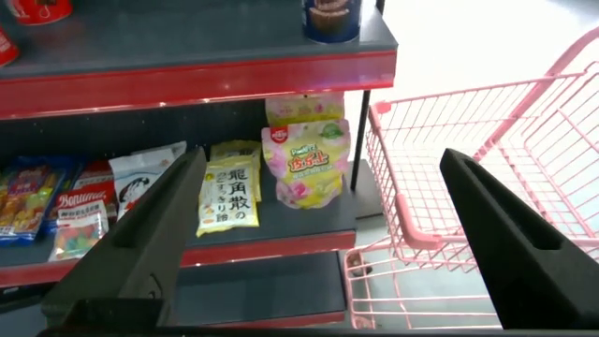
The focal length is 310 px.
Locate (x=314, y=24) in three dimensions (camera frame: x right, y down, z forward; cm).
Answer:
(1.8, -15.0, 31.6)

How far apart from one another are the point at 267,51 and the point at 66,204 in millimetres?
626

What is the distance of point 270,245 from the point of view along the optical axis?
659mm

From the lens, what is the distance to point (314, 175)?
2.095 feet

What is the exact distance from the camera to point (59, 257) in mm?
630

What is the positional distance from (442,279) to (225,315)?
78.4 centimetres

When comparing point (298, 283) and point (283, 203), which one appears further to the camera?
point (298, 283)

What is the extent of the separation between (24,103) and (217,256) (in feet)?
1.440

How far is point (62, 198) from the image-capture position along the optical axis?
68.3cm

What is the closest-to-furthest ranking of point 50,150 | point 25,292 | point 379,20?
point 379,20
point 50,150
point 25,292

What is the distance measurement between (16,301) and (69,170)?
560 millimetres

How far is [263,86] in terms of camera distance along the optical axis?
0.328m

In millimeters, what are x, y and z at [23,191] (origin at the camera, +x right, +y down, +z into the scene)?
(-630, 49, 703)

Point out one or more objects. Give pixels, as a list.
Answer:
- pink wire cart [402, 206]

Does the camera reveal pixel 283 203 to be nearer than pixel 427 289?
Yes

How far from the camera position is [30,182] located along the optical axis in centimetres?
71.8

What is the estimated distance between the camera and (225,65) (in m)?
0.316

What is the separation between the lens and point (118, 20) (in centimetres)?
39.1
